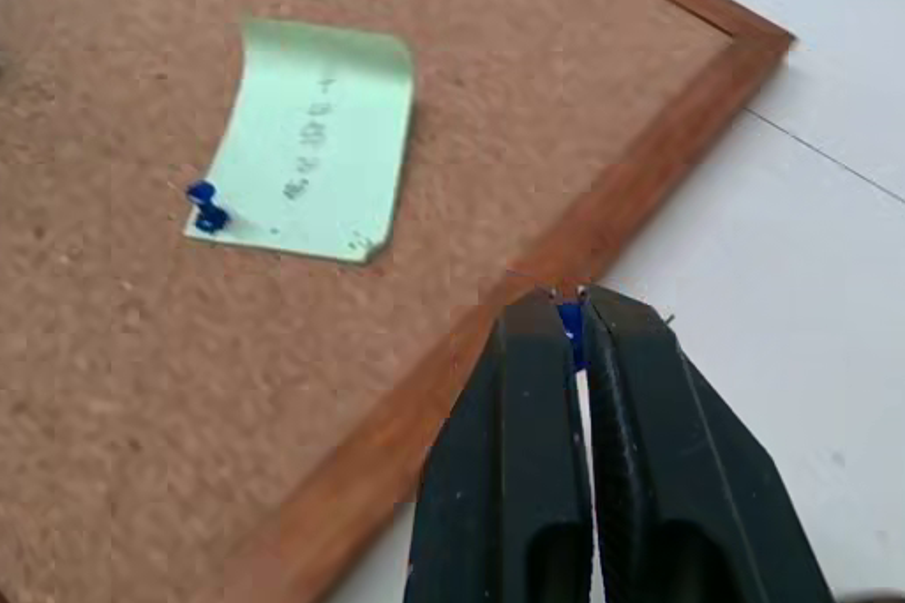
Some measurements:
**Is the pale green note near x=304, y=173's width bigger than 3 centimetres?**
Yes.

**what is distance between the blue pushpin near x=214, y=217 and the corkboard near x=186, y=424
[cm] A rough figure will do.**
The actual distance between the blue pushpin near x=214, y=217 and the corkboard near x=186, y=424 is close to 6 centimetres.

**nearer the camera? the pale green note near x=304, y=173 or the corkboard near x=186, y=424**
For the pale green note near x=304, y=173 versus the corkboard near x=186, y=424, closer to the camera is the corkboard.

